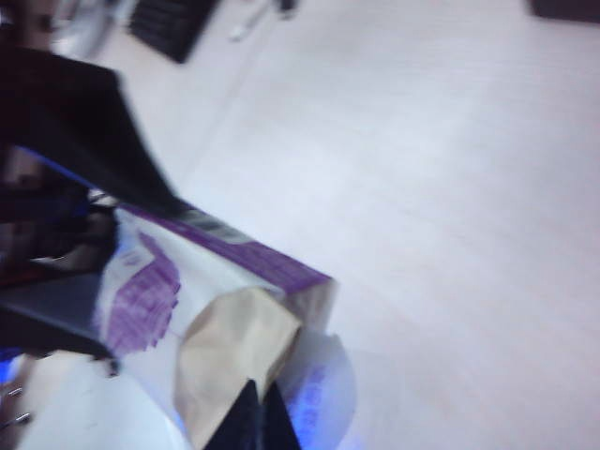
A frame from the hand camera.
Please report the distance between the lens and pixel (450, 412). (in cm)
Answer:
22.5 cm
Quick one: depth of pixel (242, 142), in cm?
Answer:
46.7 cm
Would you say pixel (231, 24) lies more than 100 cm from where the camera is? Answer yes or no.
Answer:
no
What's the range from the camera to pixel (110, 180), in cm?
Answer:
13.3 cm
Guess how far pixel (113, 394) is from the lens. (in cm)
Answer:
47.6 cm
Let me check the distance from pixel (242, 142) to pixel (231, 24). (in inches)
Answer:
8.8 in
